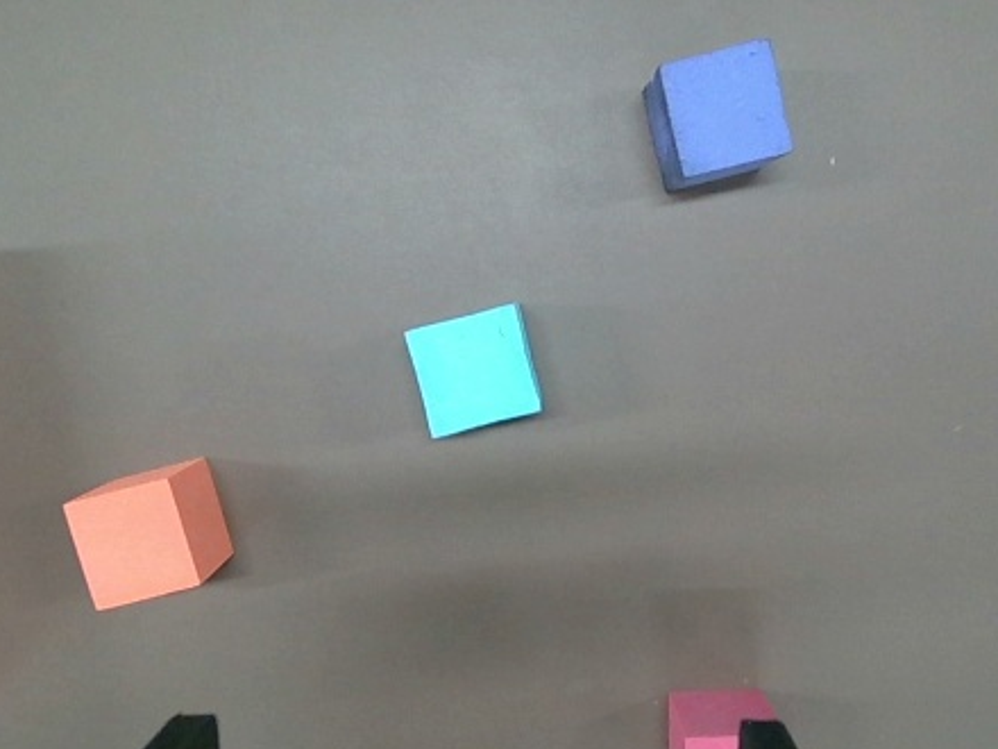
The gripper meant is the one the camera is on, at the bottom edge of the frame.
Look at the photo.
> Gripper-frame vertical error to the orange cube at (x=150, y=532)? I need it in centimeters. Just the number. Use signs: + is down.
+3.2
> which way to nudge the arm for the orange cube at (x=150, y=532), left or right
left
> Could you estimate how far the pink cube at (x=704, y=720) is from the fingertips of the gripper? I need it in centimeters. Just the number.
39.2
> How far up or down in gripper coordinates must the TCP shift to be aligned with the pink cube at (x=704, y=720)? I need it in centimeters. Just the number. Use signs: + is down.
+15.4
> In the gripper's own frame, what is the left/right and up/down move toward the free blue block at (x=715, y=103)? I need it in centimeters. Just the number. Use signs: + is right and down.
+10.1, -19.3
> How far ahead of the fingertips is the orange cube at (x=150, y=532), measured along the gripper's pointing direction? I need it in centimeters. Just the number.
30.5
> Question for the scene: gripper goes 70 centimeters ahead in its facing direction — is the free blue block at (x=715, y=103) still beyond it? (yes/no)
No
